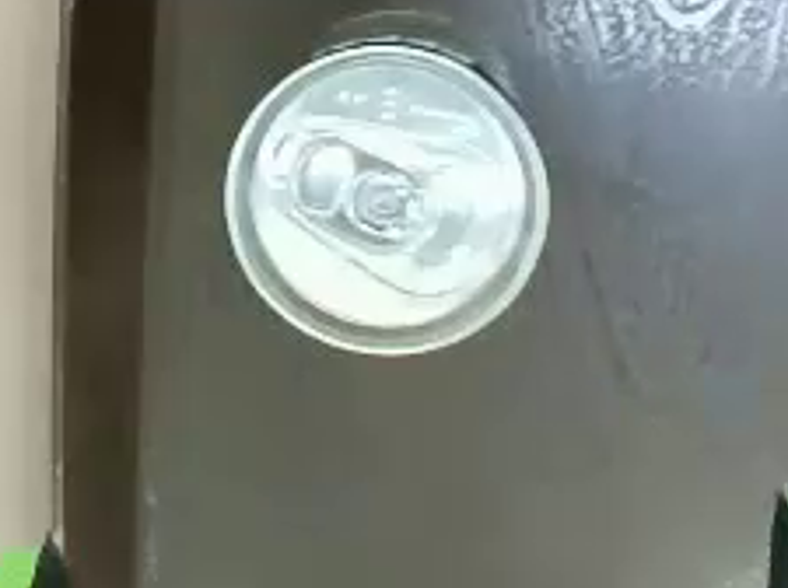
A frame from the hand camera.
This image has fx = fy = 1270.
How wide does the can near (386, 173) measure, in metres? approximately 0.052 m
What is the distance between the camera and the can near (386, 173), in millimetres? approximately 208 mm
